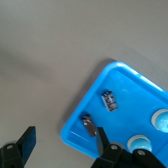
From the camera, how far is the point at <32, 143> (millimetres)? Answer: 139 mm.
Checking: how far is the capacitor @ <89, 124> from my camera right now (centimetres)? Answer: 36 cm.
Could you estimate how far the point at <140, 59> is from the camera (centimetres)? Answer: 35 cm.
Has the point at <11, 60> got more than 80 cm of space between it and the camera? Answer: No.
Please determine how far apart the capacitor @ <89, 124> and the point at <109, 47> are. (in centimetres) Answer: 21 cm.
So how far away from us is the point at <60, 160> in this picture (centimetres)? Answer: 42 cm.
